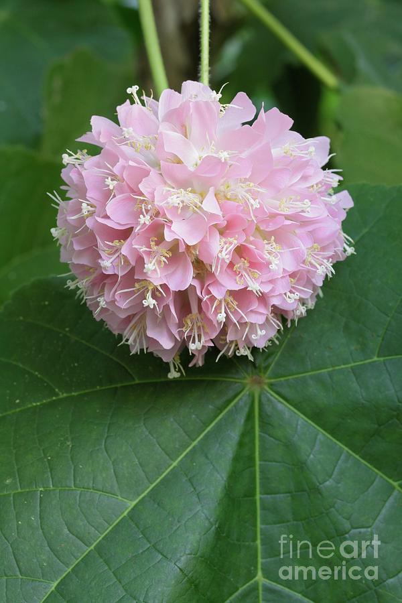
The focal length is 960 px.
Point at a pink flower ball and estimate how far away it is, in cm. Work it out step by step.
Position in the image: (199, 224)
Edge pixels: (57, 221), (339, 226)
Span in the image = √((339 - 57)² + (226 - 221)²) = 282 px
True span ≈ 11.3 cm
Depth = focal length · true span / span in the image = 960 · 11.3 / 282 = 38.5 cm
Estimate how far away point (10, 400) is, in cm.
42.7
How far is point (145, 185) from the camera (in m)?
0.375
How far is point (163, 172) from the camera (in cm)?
37.9
